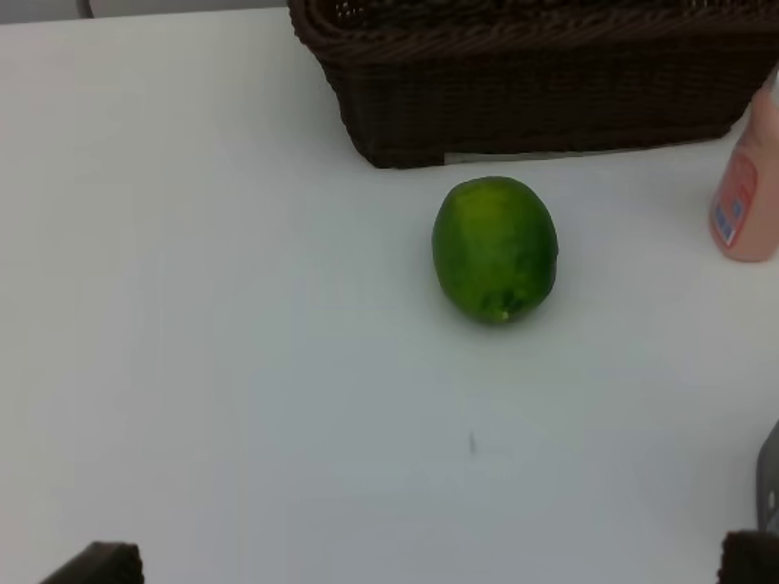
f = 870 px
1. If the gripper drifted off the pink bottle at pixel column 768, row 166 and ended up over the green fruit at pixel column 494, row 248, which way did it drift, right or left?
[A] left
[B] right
A
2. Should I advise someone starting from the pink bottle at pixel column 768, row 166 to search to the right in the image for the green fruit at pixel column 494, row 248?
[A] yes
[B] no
B
